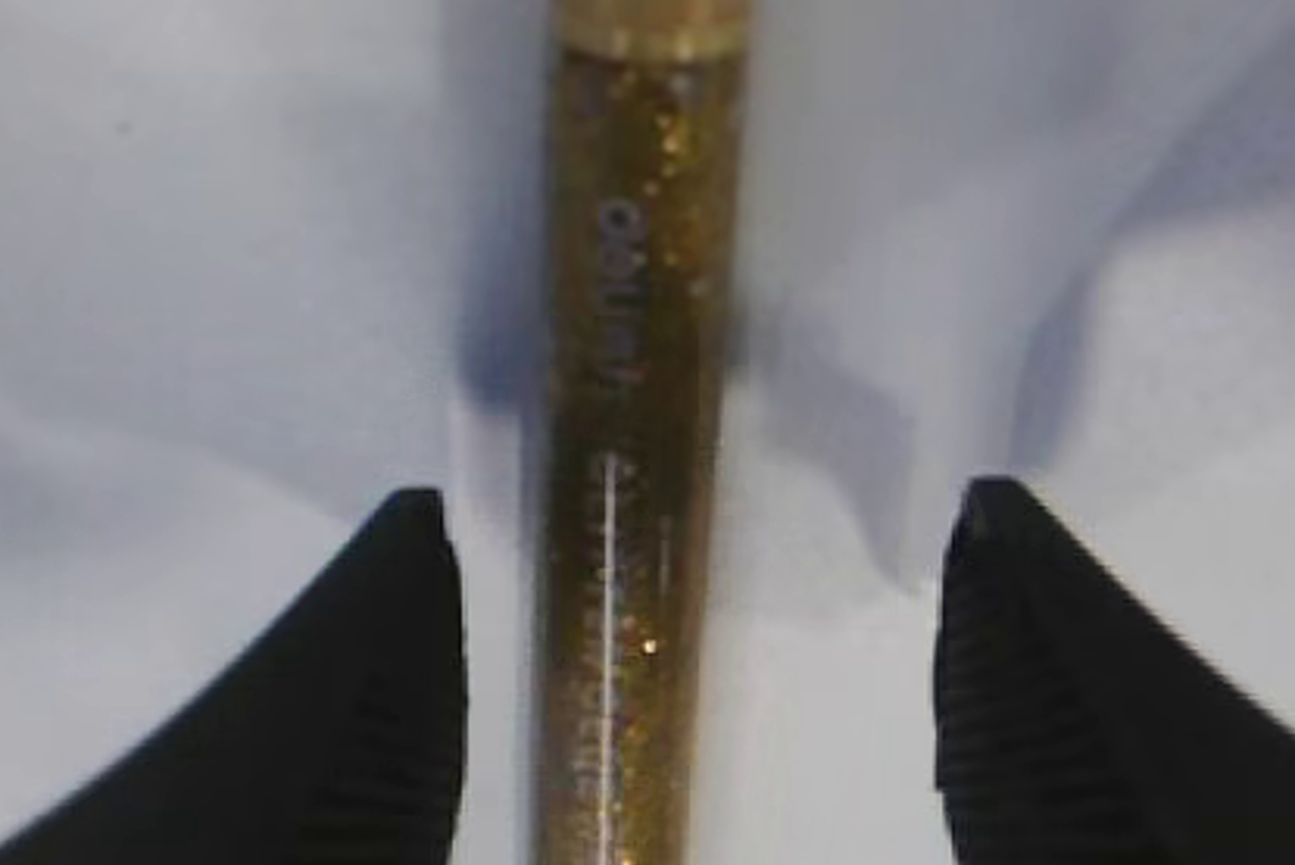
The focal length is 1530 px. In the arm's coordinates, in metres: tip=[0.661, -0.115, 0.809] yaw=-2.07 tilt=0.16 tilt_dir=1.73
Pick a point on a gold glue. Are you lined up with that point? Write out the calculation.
Gold glue: pixel (638, 298)
Spot straight below the gripper: (691, 528)
Gap right in the image ~ -0.003 m
Gap up in the image ~ 0.021 m
Image right, in the arm's axes = (cos(yaw), sin(yaw)) = (cos(-2.07), sin(-2.07)) = (-0.479, -0.878)
Image up, in the arm's axes = (-sin(yaw), cos(yaw)) = (0.878, -0.479)
Move = gap right * image right + gap up * image up = -0.003 * (-0.479, -0.878) + 0.021 * (0.878, -0.479) = (0.020, -0.007) m
Target = tip + move = (0.661, -0.115) + (0.020, -0.007) = (0.681, -0.122) m
Length of the move = sqrt(0.020**2 + (-0.007)**2) = 0.021 m
Lined up (within 0.02 m)? 0.021 >= 0.02, so no
